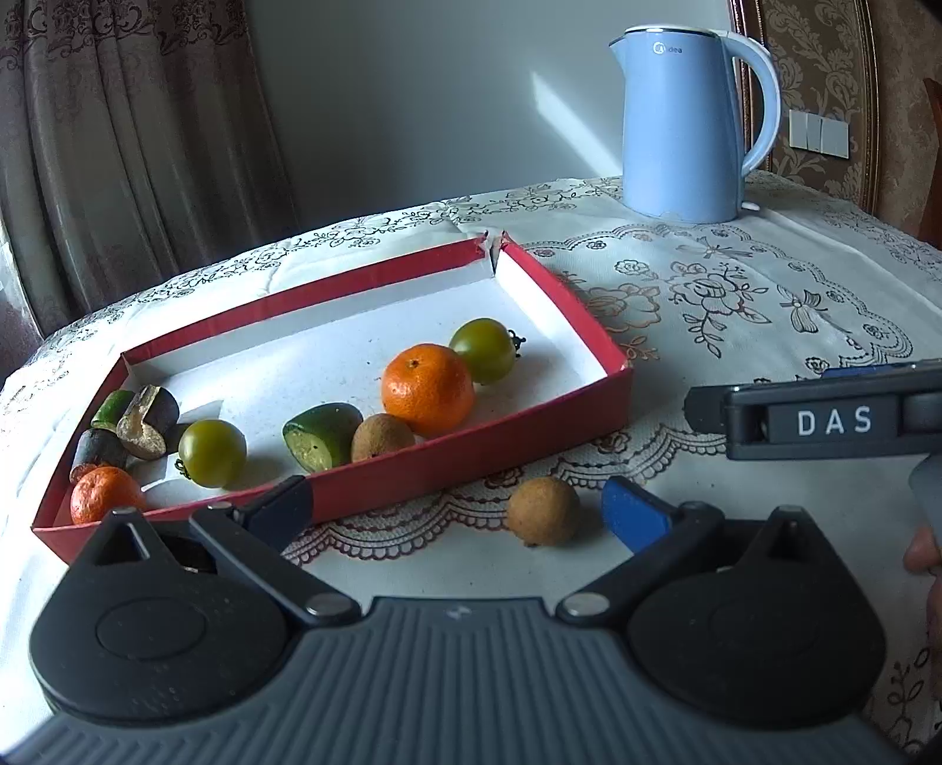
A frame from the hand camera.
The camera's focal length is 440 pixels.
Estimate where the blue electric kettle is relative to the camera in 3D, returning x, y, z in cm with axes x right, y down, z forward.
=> (24.5, -22.2, 39.4)
